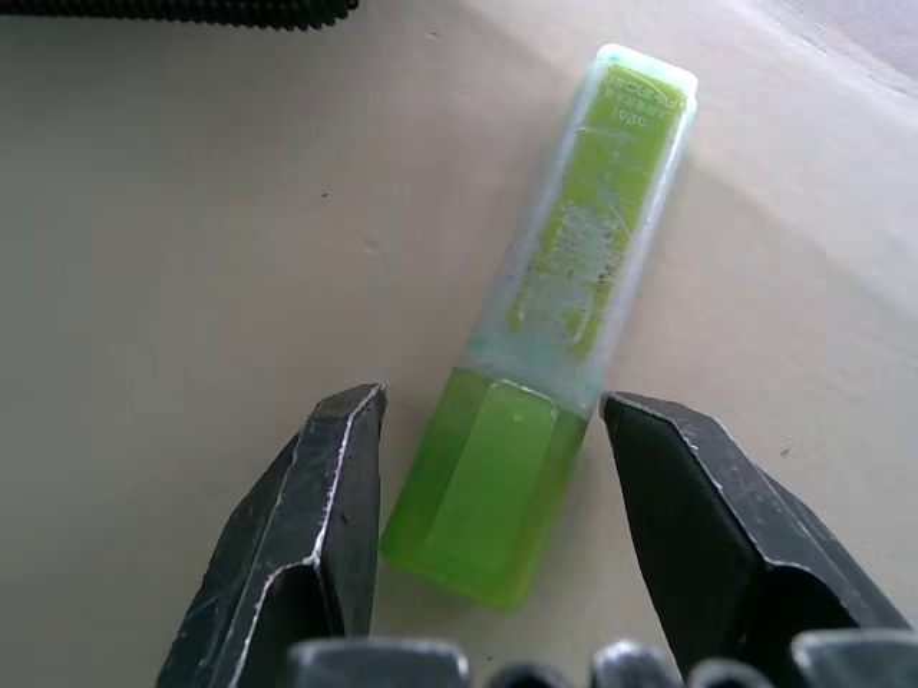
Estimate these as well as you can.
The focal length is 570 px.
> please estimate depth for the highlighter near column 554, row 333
around 9.6 cm
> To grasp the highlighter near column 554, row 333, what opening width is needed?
around 2.3 cm
